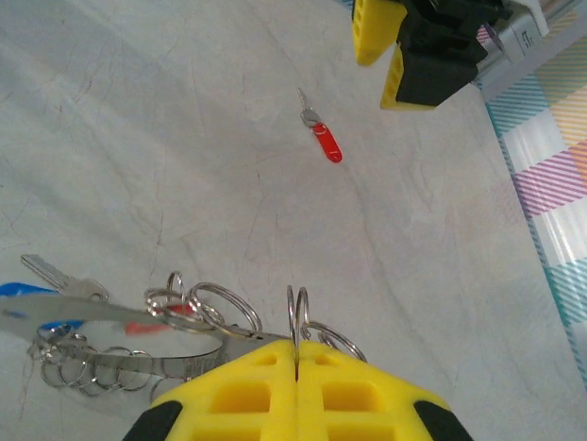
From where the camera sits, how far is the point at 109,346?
220mm

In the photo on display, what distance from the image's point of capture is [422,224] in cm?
43.6

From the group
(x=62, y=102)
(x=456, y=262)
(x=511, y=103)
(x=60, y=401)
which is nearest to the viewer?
(x=60, y=401)

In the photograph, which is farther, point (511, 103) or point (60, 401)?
point (511, 103)

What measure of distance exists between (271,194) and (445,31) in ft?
0.597

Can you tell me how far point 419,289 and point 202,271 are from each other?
233 mm

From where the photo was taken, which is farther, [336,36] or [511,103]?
[511,103]

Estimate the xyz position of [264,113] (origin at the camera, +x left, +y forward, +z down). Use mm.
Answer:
(29, 371, -107)

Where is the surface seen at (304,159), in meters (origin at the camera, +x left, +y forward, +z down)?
(-0.011, 0.375, -0.062)

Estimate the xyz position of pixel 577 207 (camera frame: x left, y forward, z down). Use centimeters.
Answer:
(-43.5, 56.7, -2.0)

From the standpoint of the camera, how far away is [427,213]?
450 millimetres

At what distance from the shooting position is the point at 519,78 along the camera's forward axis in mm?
693

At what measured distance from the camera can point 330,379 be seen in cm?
7.1

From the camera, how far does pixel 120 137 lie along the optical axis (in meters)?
0.278

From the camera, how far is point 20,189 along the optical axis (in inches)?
8.99

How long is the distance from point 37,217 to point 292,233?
7.38 inches

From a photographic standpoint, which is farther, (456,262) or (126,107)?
(456,262)

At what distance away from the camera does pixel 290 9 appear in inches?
18.66

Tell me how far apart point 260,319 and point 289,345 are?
0.644 feet

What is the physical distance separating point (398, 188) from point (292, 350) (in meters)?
0.383

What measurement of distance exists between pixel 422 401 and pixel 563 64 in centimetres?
77.8

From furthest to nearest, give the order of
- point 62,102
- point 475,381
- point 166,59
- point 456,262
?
point 456,262 > point 475,381 > point 166,59 > point 62,102

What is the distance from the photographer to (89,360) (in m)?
0.211
